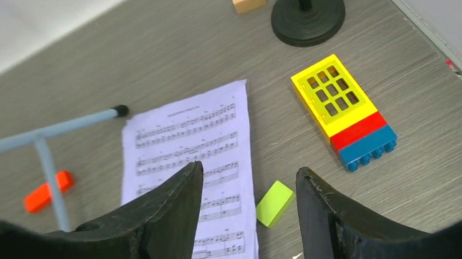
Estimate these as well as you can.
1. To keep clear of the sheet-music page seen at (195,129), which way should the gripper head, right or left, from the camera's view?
Right.
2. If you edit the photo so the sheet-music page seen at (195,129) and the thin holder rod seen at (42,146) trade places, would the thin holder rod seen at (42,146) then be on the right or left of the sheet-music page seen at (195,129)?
Right.
